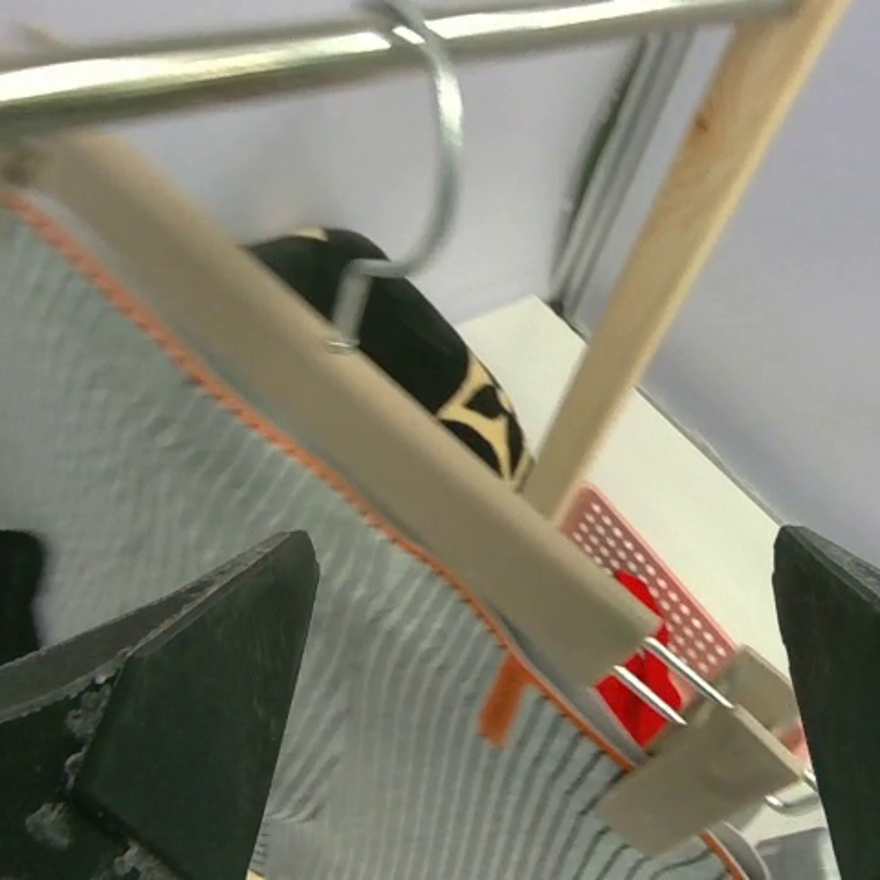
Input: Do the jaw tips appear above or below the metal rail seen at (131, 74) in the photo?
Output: Below.
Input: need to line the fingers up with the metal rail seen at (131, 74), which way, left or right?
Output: Left.
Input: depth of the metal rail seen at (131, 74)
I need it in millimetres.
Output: 101 millimetres.
